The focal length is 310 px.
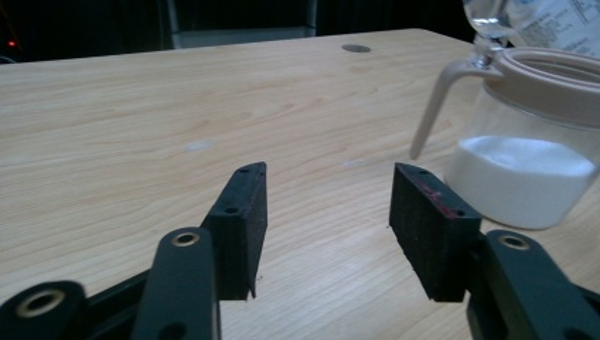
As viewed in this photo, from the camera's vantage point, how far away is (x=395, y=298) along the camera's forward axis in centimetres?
15.4

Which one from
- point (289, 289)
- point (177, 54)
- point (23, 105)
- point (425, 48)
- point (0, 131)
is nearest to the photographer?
point (289, 289)

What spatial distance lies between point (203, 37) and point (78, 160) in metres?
1.505

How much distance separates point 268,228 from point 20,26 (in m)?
1.818

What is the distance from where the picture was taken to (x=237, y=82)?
0.366 metres

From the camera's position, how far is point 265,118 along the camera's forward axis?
29.9cm

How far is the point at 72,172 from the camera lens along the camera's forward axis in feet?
0.715

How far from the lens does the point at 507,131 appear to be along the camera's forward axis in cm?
17.6

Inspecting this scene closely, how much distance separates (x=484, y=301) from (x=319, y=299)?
0.097 meters

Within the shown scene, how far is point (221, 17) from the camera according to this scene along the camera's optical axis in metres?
1.542

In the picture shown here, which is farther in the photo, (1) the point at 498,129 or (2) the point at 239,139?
(2) the point at 239,139

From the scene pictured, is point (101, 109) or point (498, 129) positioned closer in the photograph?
point (498, 129)

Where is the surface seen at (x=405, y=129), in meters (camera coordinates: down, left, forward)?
(-0.039, -0.101, 0.296)

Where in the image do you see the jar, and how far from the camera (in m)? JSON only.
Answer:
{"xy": [528, 142], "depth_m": 0.170}

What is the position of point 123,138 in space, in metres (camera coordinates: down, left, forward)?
(-0.027, 0.149, 0.257)

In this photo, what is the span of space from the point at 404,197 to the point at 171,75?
359mm

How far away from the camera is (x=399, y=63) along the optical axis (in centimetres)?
46.4

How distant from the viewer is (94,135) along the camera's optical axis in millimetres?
257
